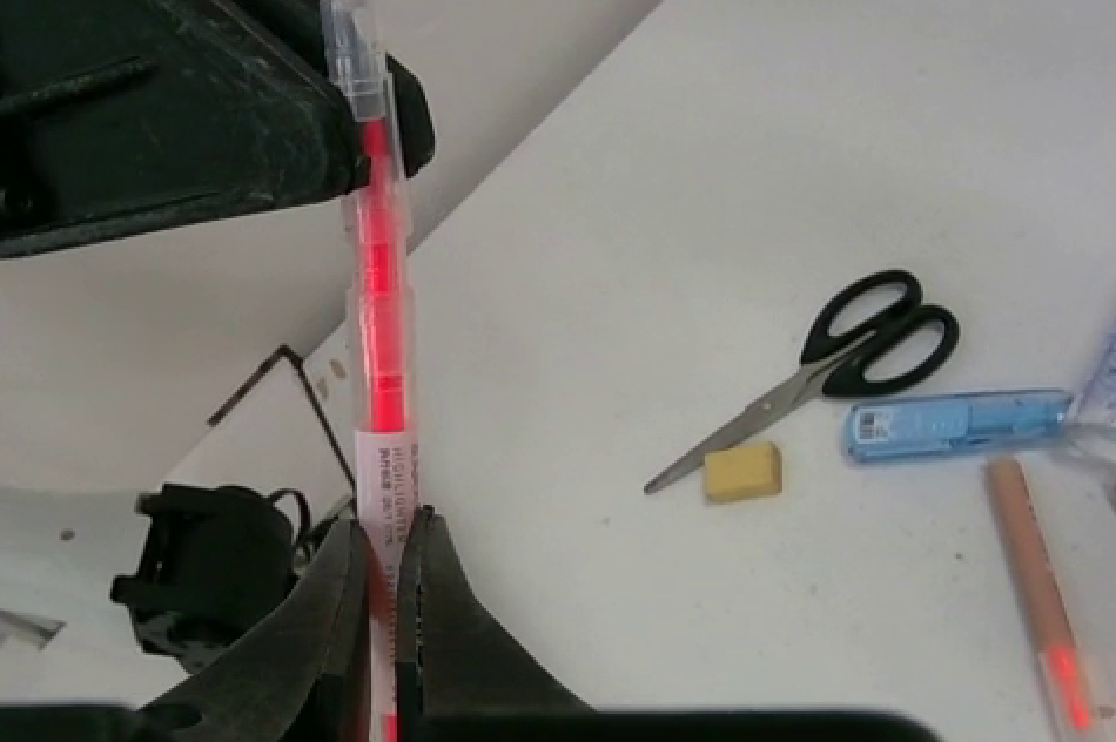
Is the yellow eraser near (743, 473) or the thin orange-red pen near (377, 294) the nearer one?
the thin orange-red pen

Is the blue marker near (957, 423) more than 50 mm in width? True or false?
false

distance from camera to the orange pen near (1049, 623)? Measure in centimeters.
31.3 cm

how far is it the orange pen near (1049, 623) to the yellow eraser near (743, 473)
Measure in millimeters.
133 mm

